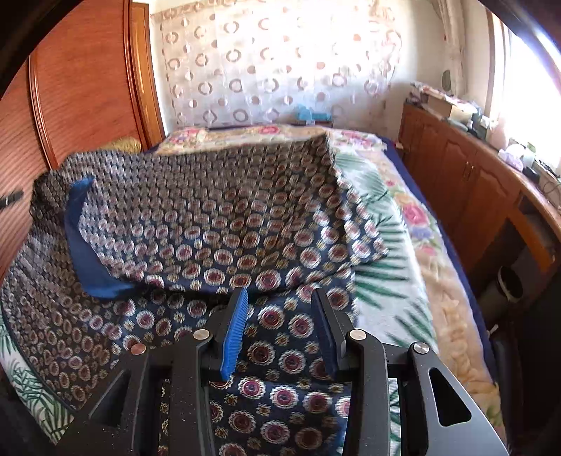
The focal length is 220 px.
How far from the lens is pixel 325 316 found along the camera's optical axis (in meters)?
0.090

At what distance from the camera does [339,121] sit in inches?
73.62

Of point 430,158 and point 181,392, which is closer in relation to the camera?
point 181,392

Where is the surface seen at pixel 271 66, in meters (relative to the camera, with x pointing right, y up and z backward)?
(-0.069, 1.591, -1.554)

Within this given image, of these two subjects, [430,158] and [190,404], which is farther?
[430,158]

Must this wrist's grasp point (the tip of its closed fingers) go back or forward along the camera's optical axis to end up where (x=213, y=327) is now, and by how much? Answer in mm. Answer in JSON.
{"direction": "back", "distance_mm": 47}

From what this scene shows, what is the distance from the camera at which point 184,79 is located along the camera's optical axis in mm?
1648

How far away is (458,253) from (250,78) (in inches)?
85.55

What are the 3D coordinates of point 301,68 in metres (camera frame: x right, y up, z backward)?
(0.202, 1.557, -1.549)

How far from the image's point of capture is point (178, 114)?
1946mm

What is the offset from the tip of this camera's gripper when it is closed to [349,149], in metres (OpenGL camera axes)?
(0.435, 0.603, -1.124)

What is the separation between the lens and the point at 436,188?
46.11 inches

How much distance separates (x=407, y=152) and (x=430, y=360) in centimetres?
199.6

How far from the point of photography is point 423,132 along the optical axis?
4.110 ft

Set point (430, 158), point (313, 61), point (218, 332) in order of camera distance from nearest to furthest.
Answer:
point (218, 332), point (430, 158), point (313, 61)

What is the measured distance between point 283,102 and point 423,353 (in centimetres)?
222.6

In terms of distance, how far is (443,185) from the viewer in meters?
1.091

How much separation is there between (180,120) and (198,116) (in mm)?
240

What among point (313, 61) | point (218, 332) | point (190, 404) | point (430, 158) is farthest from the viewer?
point (313, 61)

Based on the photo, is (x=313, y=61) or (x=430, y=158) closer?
(x=430, y=158)

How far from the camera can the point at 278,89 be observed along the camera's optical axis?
5.659ft

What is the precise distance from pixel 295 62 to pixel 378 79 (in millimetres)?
777

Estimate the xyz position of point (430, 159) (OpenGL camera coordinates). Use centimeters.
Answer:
(107.4, 57.3, -122.0)

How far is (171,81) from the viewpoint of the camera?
1.649 meters

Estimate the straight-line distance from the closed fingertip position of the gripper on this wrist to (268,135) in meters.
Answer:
1.472

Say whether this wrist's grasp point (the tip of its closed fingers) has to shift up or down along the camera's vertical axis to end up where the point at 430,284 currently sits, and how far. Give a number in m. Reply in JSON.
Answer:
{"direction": "down", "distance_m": 0.082}

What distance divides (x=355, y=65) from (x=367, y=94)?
1.034ft
